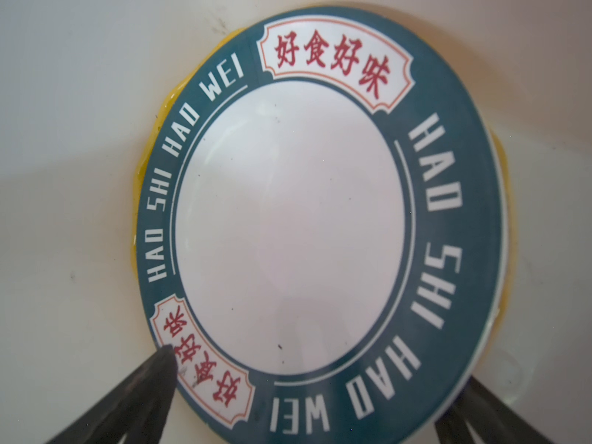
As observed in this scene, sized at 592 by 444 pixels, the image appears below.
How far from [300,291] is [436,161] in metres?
0.08

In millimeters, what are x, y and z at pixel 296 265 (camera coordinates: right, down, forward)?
(0, 20, 120)

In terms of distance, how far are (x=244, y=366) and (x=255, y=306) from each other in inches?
1.08

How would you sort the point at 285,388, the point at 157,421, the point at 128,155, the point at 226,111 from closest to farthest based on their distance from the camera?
the point at 157,421
the point at 285,388
the point at 226,111
the point at 128,155

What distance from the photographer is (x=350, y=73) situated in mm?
100

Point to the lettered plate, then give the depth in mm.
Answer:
(293, 230), 121 mm

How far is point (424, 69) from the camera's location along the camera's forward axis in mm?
87

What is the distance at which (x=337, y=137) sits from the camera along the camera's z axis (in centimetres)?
11.1

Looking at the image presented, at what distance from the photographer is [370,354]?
103 mm

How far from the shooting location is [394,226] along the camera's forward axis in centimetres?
10.1

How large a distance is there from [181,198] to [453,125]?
143 millimetres

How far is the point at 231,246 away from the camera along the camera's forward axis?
138 millimetres

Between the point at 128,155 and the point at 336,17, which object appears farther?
the point at 128,155

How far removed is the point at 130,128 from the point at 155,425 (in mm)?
161

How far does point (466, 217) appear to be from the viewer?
8.1 centimetres

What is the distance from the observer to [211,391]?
5.03 inches

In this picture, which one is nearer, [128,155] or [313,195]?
[313,195]

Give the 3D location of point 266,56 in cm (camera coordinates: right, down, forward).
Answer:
(-1.4, -7.5, 12.0)
